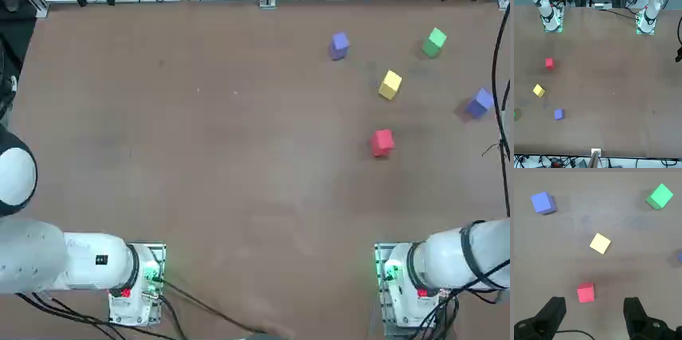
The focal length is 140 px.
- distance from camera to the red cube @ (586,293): 56 cm
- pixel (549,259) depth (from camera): 60 cm
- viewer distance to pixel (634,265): 59 cm
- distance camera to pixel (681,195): 54 cm
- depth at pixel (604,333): 66 cm
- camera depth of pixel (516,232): 59 cm
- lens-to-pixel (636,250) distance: 58 cm
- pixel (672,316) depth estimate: 63 cm
